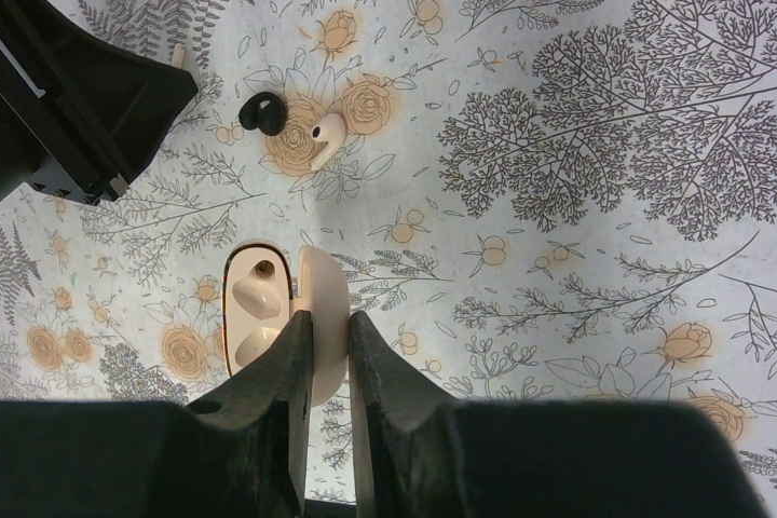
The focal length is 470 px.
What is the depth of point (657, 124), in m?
0.194
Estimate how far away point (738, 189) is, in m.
0.189
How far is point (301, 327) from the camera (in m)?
0.125
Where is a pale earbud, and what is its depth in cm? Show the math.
Location: (330, 132)
Opposite edges: (328, 160), (329, 114)
Span in pixels = √((329 − 328)² + (160 − 114)²) = 46 px
Real span ≈ 2.4 cm
Depth = focal length × real span ÷ span in pixels = 470 × 2.4 ÷ 46 = 24.5 cm
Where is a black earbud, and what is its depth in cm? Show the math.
Location: (263, 112)
Opposite edges: (259, 128), (269, 92)
Span in pixels = √((269 − 259)² + (128 − 92)²) = 37 px
Real span ≈ 2.0 cm
Depth = focal length × real span ÷ span in pixels = 470 × 2.0 ÷ 37 = 25.4 cm
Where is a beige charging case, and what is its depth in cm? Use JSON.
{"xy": [260, 304], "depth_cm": 15.5}
